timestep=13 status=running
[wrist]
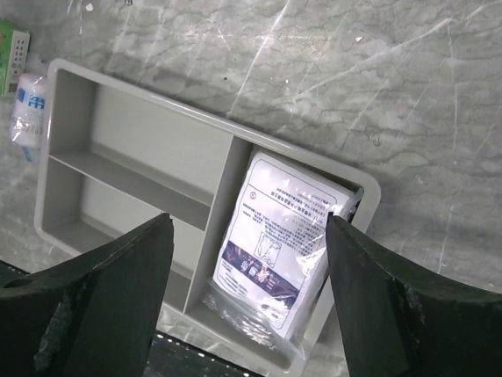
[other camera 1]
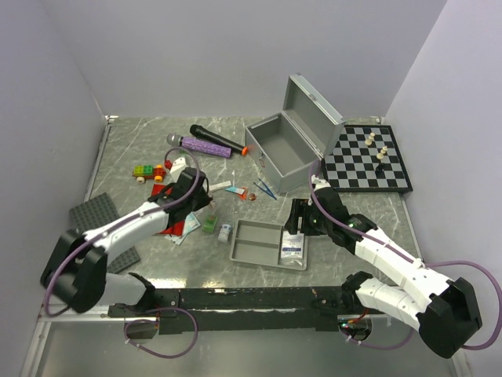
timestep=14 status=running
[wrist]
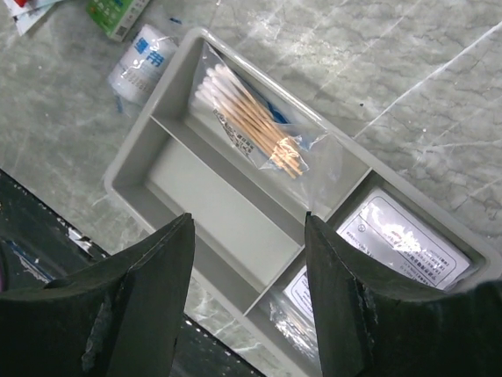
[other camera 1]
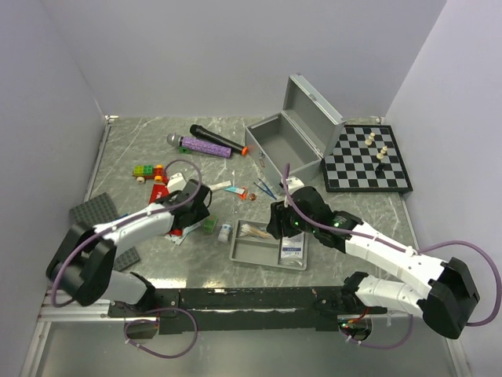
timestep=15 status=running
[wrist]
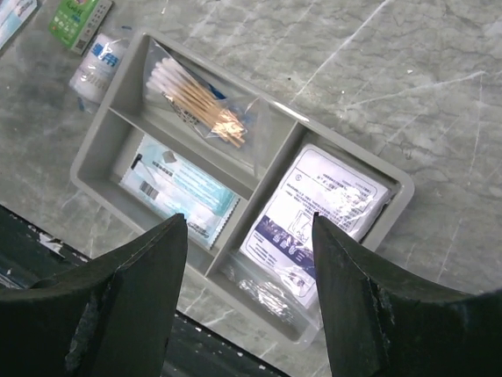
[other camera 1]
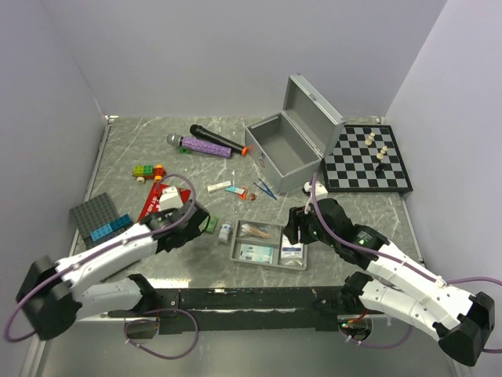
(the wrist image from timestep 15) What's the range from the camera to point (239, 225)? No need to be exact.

Roughly 254 mm from the viewpoint.

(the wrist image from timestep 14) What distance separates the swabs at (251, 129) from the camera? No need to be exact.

About 235 mm.

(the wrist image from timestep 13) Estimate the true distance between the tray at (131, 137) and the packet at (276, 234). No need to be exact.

143 mm or so.

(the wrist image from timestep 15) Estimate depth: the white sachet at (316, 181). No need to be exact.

That's 235 mm.

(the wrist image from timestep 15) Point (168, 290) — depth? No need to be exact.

121 mm from the camera.

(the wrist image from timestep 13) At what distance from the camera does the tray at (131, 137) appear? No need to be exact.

I'd say 270 mm.

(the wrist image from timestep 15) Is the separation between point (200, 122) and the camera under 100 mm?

no

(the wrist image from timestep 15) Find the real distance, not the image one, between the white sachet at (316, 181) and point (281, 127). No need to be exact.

Around 52 mm, point to point.

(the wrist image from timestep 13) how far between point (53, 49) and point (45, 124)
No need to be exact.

74 mm

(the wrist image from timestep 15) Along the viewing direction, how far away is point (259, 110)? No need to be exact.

Its depth is about 244 mm.

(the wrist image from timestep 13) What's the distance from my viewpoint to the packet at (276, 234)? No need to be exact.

Somewhere near 204 mm.

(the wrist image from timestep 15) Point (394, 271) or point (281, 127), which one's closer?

Pretty sure it's point (394, 271).

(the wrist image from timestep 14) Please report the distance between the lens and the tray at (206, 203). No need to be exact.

Its depth is about 278 mm.

